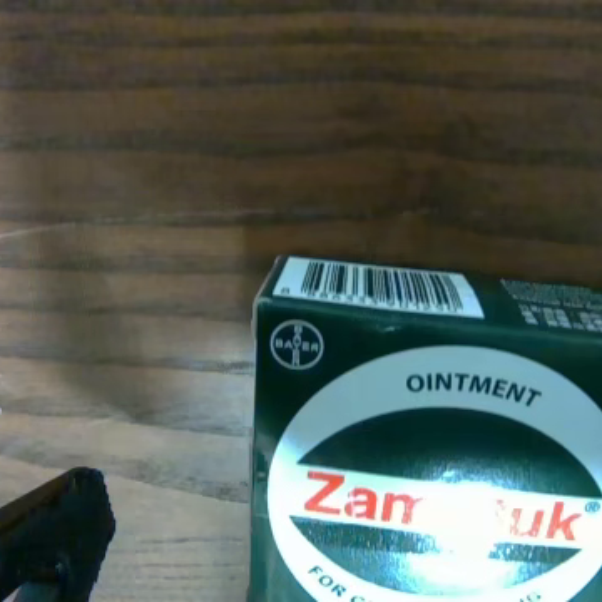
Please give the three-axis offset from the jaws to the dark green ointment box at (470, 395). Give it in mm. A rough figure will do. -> right: 17; up: 27; back: 8
